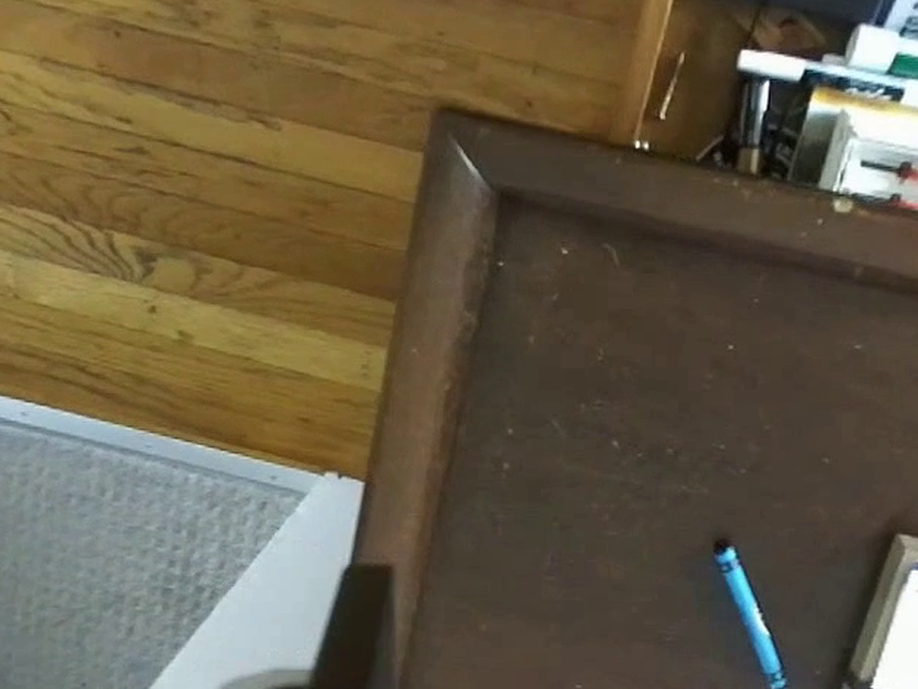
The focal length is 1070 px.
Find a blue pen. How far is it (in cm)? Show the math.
Pixel: (724, 550)
Opposite edges: (719, 541), (782, 688)
Size in pixels = sqrt((782 - 719)^2 + (688 - 541)^2) = 160 px
Physical size ≈ 7.6 cm
Depth = focal length * physical size / size in pixels = 1070 * 7.6 / 160 = 50.8 cm
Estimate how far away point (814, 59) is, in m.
0.51
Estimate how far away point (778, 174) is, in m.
0.52
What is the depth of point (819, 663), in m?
0.49
